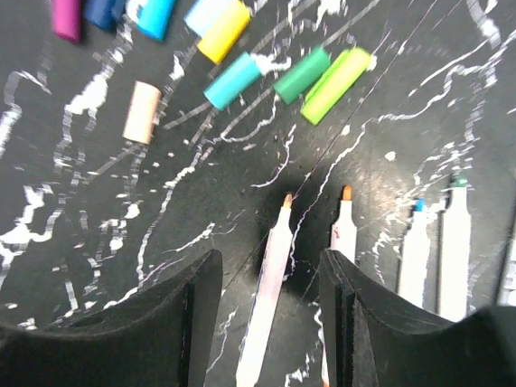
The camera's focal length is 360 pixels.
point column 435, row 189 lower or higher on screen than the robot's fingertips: higher
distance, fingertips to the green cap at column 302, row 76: 91 mm
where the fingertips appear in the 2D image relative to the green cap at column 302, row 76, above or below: below
